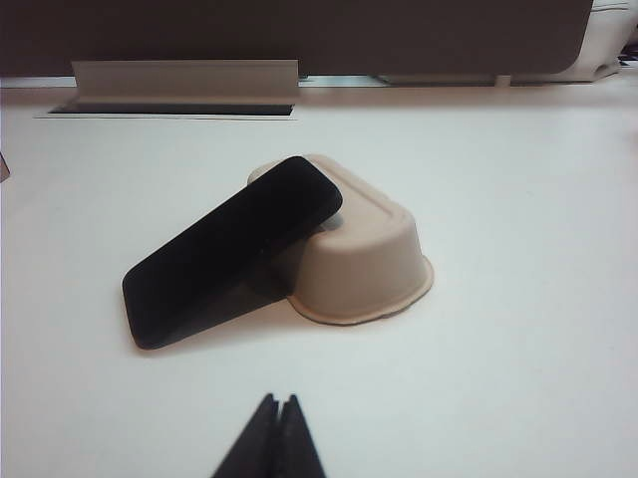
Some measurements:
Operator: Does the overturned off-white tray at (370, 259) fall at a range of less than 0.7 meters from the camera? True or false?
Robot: true
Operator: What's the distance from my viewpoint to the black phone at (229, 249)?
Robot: 0.306 meters
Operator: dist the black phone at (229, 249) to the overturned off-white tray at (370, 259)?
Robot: 0.095 meters
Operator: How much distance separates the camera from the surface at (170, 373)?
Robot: 0.273 meters
